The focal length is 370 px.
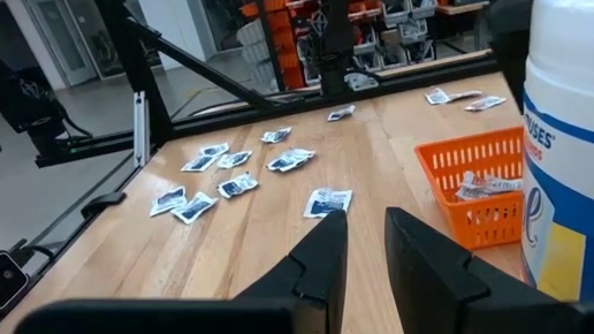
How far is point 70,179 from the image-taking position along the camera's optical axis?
3167 millimetres

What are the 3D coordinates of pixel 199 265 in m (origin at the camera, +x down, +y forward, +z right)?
(0.098, 0.382, -0.096)

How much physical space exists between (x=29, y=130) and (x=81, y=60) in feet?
16.414

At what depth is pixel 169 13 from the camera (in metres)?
4.803

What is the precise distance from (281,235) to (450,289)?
1.110ft

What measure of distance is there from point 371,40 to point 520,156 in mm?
2152

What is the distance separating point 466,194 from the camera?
0.346 m

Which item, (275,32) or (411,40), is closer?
(411,40)

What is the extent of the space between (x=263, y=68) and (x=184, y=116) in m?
2.302

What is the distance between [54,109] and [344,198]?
689 millimetres

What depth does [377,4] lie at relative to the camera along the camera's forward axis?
2237 millimetres

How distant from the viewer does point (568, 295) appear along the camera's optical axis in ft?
0.385

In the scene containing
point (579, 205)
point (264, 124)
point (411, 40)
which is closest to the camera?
point (579, 205)

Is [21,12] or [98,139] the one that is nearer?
[98,139]

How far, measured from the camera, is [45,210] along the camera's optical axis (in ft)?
8.974

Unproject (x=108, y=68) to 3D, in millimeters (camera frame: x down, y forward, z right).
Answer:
(-1298, 5051, -2461)

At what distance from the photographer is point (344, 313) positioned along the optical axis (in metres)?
0.283

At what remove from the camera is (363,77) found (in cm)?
76.3

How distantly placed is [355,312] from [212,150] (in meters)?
0.449

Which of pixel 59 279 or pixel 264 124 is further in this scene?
pixel 264 124

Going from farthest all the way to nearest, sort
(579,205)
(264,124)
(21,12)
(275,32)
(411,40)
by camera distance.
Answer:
(21,12), (275,32), (411,40), (264,124), (579,205)

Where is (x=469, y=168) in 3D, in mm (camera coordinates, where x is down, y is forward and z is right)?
(2, 365, 175)

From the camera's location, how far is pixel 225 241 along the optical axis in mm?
408
